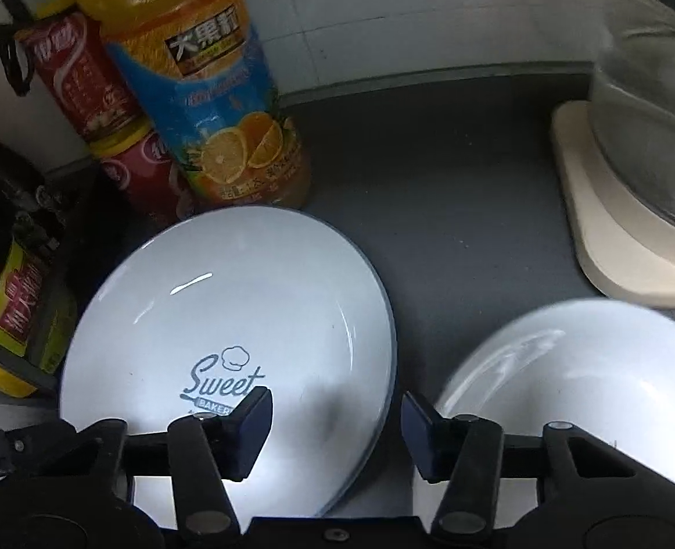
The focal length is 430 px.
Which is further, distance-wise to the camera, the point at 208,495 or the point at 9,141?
the point at 9,141

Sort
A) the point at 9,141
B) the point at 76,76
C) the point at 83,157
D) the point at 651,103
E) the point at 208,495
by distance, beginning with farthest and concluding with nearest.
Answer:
the point at 83,157 → the point at 9,141 → the point at 76,76 → the point at 651,103 → the point at 208,495

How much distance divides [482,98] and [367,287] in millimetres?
182

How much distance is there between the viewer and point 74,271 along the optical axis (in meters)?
0.27

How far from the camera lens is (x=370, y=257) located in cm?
27.1

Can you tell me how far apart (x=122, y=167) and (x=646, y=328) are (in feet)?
1.08

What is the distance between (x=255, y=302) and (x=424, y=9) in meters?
0.23

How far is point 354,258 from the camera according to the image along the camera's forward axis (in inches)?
8.89

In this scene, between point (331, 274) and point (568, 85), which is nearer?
point (331, 274)

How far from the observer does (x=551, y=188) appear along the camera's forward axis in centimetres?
26.7

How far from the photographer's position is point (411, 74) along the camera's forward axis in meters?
0.29

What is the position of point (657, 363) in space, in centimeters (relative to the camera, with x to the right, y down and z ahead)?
(16.2, 4.3, 17.0)

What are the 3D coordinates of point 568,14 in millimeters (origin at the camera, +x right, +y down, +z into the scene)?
(167, -189, 236)

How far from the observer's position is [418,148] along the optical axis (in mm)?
311

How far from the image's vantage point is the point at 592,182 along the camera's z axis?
0.23 meters

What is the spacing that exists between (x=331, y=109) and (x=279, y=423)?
221 millimetres

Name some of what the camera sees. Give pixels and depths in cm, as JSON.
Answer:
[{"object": "plain white deep bowl", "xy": [616, 393], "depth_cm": 17.9}, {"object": "grey kitchen counter", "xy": [470, 189], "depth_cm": 28.1}, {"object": "blue label", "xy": [203, 85], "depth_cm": 19.8}]

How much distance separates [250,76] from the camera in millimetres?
213
